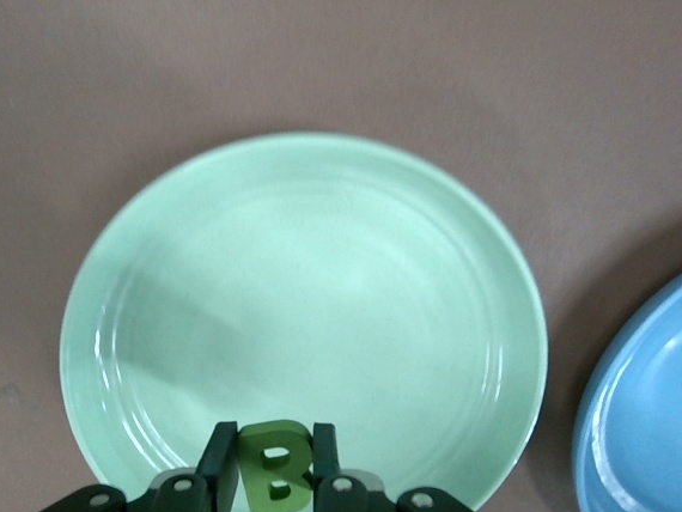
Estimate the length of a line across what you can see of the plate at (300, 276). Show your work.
Actual size: about 18.5 cm
Edges: (66, 310), (544, 325)
Size in the image = sqrt((544 - 66)^2 + (325 - 310)^2) = 478 px
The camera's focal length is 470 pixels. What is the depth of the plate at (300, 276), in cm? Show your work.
Distance from the camera = focal length * actual size / size in the image = 470 * 18.5 / 478 = 18.2 cm
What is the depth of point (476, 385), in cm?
20.7
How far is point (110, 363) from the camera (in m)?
0.198
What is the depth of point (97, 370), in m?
0.193
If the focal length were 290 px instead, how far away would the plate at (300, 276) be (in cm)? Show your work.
Distance from the camera = focal length * actual size / size in the image = 290 * 18.5 / 478 = 11.2 cm
